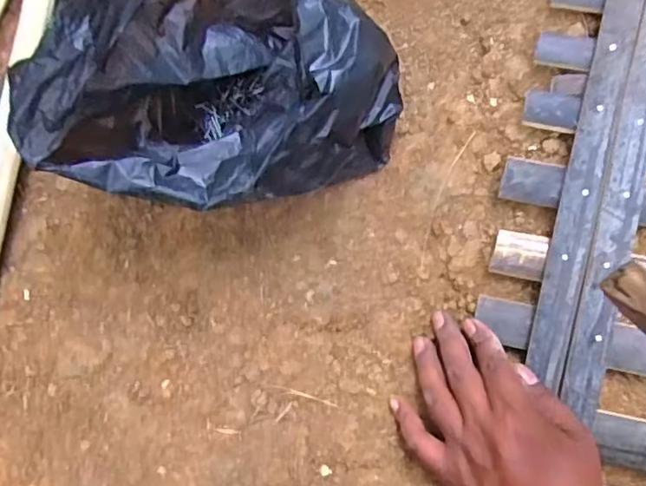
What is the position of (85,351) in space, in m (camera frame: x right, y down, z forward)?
(-0.184, 0.085, 0.459)

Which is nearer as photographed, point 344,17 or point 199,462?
point 344,17

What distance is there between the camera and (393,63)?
16.22 inches

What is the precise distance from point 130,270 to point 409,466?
10.35 inches

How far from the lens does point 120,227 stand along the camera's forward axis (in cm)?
46.9

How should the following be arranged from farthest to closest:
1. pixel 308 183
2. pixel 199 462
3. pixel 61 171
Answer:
pixel 199 462 > pixel 308 183 > pixel 61 171

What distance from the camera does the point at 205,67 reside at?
1.372 feet

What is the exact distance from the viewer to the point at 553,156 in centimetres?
44.1

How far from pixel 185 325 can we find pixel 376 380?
15.6cm

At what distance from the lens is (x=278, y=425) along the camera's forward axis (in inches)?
17.59

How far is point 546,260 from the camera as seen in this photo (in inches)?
16.42

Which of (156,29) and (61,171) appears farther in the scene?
(156,29)

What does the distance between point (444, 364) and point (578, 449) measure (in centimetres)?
10.4

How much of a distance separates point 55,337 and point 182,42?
0.795ft

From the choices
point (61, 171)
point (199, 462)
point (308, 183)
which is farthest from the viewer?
point (199, 462)

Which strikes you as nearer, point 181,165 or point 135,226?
point 181,165

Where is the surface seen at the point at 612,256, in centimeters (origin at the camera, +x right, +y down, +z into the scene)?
(20.3, 1.0, 40.3)

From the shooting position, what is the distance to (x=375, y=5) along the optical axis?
0.474 metres

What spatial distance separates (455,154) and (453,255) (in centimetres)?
7.7

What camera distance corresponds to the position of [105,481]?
45.3 centimetres

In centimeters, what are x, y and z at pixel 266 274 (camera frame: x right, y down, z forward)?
(-4.4, 2.6, 46.3)

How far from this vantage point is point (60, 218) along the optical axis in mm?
474

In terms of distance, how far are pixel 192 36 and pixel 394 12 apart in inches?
6.44
